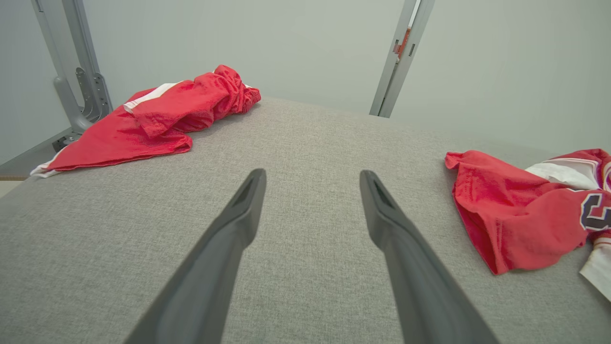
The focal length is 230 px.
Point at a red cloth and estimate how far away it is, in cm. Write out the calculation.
Location: (136, 136)
Edge pixels: (52, 169), (253, 88)
Apparent size = √((253 − 52)² + (169 − 88)²) = 217 px
Real size ≈ 27.9 cm
Depth = focal length × real size / apparent size = 230 × 27.9 / 217 = 29.6 cm
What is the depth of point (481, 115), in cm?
79.0
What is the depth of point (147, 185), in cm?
24.1
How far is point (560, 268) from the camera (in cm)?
23.1
